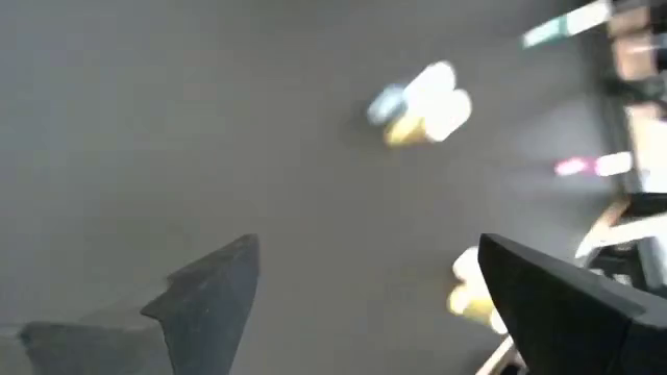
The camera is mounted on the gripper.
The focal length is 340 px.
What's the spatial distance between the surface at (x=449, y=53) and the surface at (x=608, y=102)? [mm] 387
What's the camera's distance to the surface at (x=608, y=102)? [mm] 567
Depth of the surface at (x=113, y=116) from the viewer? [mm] 212
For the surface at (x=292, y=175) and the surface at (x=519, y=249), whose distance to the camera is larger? surface at (x=292, y=175)
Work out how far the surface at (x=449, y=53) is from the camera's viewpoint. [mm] 374
